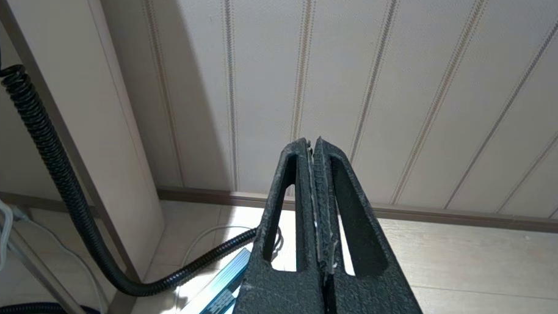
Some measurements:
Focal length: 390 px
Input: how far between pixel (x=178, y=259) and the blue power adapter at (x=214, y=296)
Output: approximately 15.1 cm
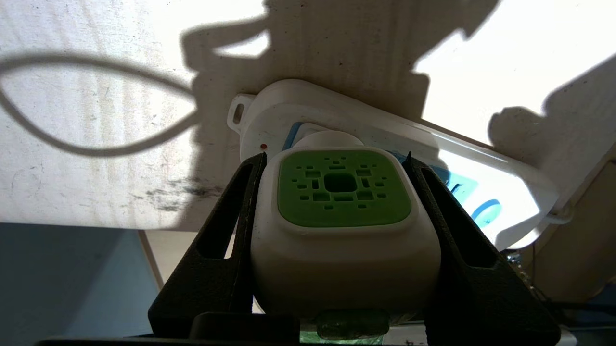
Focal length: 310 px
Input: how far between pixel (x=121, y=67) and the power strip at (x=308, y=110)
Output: approximately 9.0 cm
